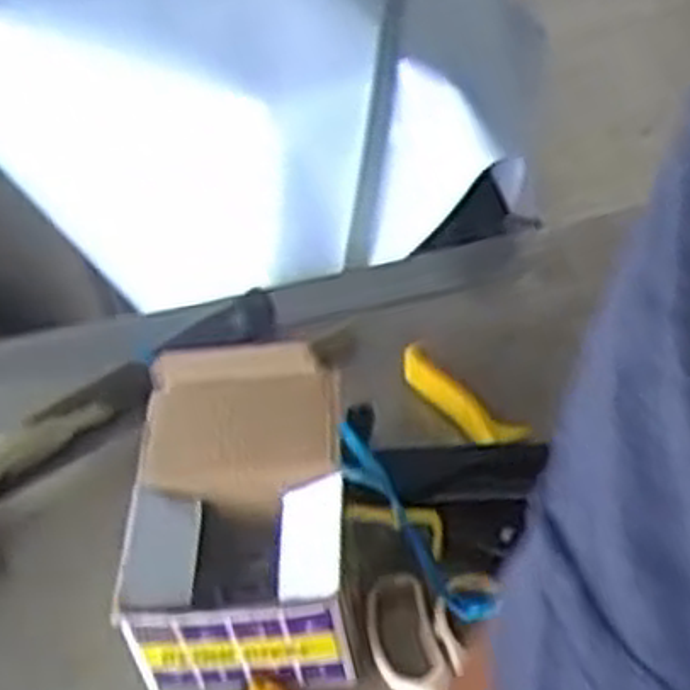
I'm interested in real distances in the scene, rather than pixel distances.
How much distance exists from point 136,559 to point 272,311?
0.796 feet

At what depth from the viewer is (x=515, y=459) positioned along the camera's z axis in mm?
670

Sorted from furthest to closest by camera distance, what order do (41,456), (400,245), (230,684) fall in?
1. (400,245)
2. (41,456)
3. (230,684)

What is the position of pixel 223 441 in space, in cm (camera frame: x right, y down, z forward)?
(-6.6, 5.2, 64.6)

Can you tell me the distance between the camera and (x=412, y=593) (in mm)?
658

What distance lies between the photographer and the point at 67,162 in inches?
46.92

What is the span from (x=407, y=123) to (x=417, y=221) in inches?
4.19

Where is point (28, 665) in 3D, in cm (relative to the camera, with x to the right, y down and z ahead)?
(-17.6, 17.9, 66.6)

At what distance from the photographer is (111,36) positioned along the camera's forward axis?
111.2 cm

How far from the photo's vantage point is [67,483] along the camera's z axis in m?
0.73

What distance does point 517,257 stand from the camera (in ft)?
2.82

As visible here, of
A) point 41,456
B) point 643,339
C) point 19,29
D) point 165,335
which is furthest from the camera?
point 19,29

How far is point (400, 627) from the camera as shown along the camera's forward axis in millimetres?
639

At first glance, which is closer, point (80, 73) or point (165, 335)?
point (165, 335)

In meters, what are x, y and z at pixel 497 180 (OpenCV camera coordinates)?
(0.114, -0.123, 0.890)

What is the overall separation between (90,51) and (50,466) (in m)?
0.52

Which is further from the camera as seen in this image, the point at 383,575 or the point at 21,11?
the point at 21,11

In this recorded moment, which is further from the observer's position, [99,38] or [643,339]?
[99,38]

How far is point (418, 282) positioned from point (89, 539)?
0.953 feet

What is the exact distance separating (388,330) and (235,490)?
220 millimetres

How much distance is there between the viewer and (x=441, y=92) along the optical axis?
94.7 cm

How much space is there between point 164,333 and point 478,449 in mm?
263

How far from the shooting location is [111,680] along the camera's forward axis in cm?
65.5
